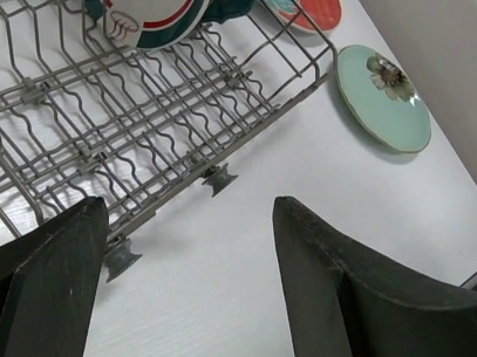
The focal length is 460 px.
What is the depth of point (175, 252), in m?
0.429
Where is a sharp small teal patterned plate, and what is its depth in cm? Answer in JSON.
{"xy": [386, 103], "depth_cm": 72.8}
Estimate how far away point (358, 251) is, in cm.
9.5
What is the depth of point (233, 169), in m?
0.514
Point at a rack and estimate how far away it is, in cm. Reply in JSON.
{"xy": [55, 115], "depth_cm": 42.1}
